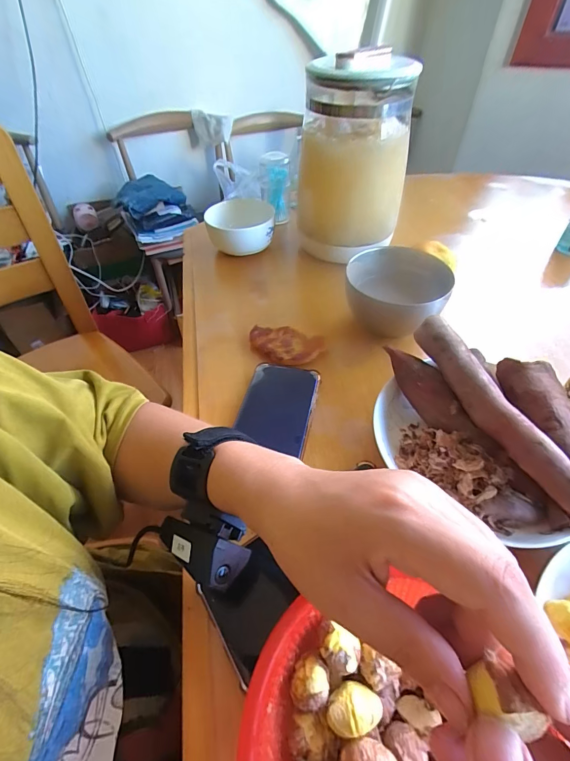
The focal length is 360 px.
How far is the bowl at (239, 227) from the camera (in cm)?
56.3
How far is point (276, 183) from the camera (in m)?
0.585
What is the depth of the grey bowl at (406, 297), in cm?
41.9
